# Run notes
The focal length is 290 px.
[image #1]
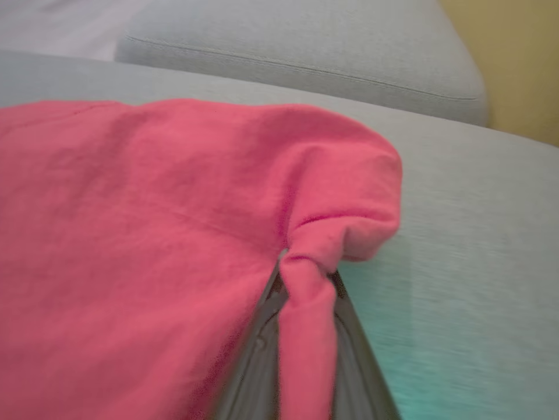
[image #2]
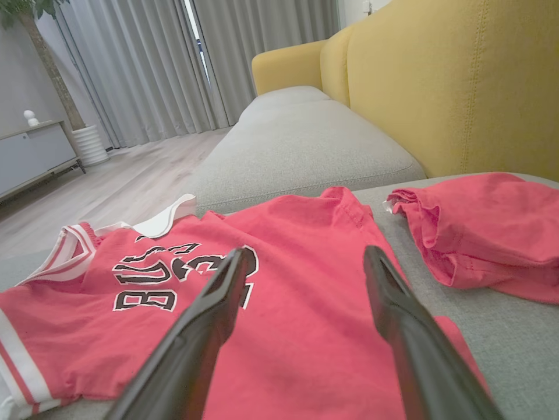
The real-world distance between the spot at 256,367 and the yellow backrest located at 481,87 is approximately 53.0cm.
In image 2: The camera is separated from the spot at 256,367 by 17.9cm.
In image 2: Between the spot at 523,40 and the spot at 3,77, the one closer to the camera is the spot at 523,40.
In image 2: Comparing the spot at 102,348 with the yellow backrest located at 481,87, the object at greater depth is the yellow backrest located at 481,87.
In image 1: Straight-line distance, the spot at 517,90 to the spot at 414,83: 15.1cm.
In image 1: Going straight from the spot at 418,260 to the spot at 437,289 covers 1.8cm.
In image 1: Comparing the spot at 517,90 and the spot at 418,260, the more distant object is the spot at 517,90.
